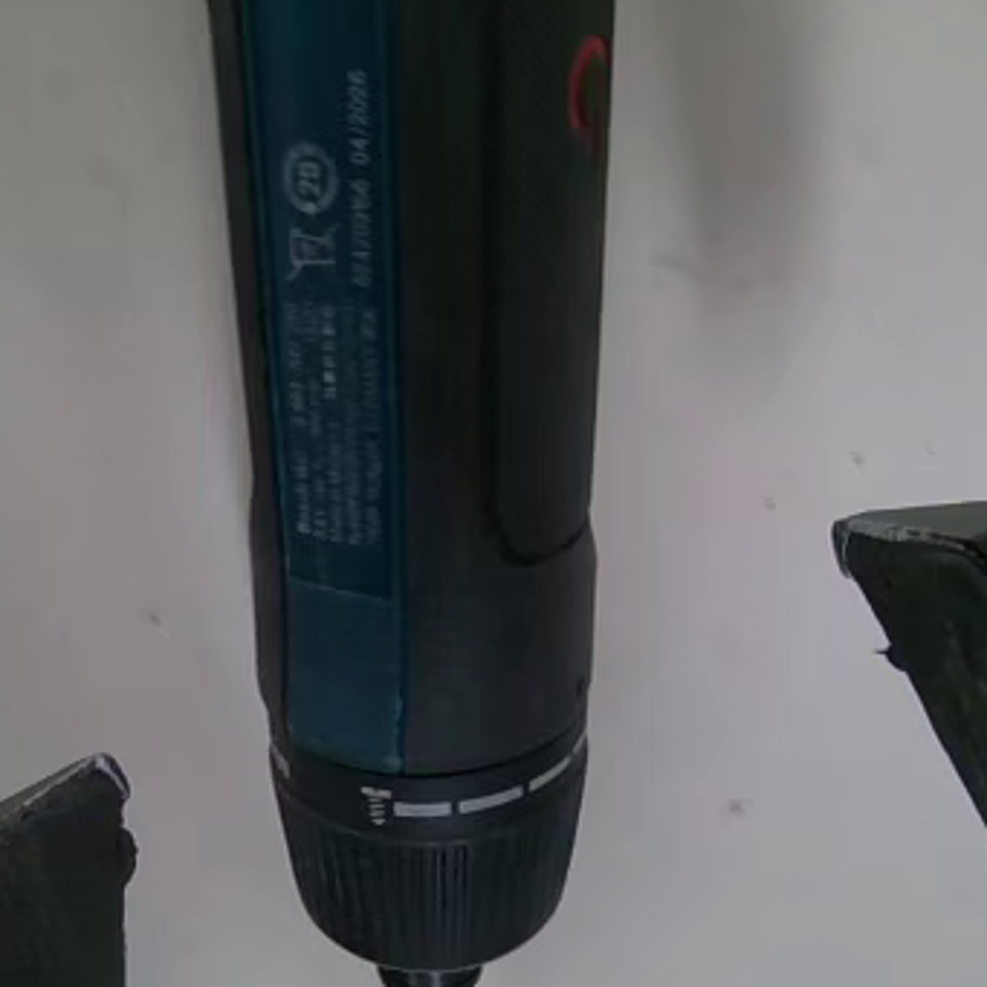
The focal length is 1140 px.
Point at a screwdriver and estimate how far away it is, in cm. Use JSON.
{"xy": [412, 88], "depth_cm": 8.5}
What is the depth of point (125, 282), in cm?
13.4
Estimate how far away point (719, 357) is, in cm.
12.5
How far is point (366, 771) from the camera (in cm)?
11.2
